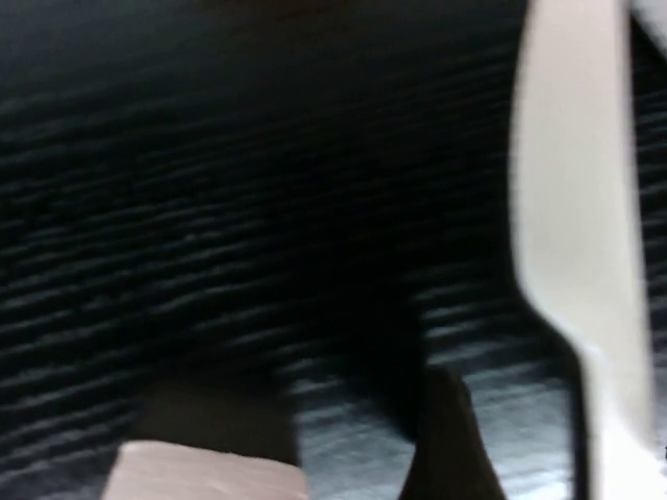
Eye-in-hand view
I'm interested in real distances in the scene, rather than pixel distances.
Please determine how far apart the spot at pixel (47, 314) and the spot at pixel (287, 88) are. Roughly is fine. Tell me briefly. About 6 centimeters, straight-line.
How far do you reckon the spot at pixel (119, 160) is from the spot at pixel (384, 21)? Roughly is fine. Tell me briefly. About 6 centimeters apart.
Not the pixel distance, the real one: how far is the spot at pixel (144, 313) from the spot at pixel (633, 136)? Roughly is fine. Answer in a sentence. It comes to 10 centimeters.
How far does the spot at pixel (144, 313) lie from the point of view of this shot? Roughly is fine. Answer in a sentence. It's about 12 centimeters away.
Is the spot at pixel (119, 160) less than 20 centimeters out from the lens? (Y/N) Y
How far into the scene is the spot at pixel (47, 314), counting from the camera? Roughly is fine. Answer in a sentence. The depth is 12 centimeters.
